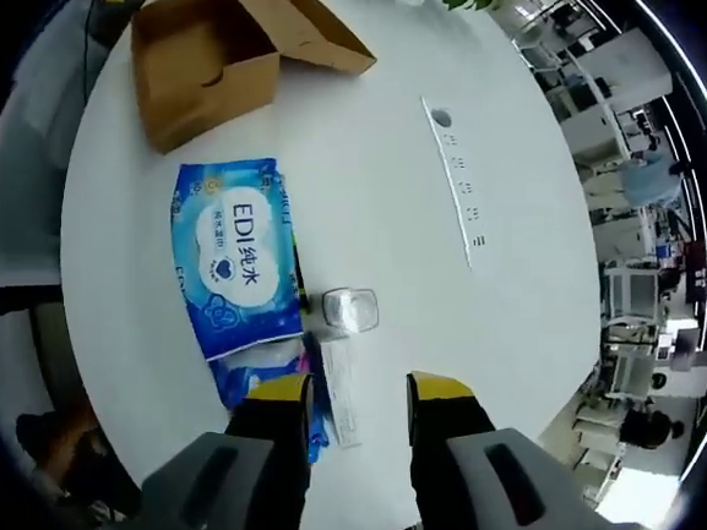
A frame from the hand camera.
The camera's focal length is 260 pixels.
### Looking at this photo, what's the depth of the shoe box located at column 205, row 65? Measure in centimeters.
15.0 cm.

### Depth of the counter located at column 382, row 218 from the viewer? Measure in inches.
12.0 in.

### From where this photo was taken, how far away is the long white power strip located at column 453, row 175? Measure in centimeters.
34.9 cm.

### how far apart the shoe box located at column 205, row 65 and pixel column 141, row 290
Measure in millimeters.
236 mm.

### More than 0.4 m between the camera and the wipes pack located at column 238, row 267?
No.

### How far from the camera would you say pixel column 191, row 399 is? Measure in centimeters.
21.6 cm.

